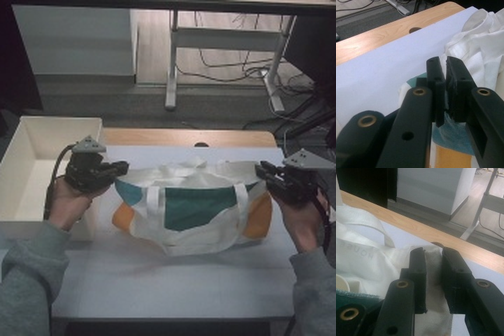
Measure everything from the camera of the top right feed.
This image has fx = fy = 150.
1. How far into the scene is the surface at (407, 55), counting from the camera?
Close to 36.8 centimeters.
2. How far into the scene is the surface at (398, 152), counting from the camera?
Close to 4.9 centimeters.
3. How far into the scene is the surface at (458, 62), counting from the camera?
Close to 10.6 centimeters.
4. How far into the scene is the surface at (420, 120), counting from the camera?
Close to 6.2 centimeters.
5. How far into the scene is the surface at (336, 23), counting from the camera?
Close to 147.0 centimeters.
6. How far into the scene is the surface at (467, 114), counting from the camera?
Close to 8.8 centimeters.
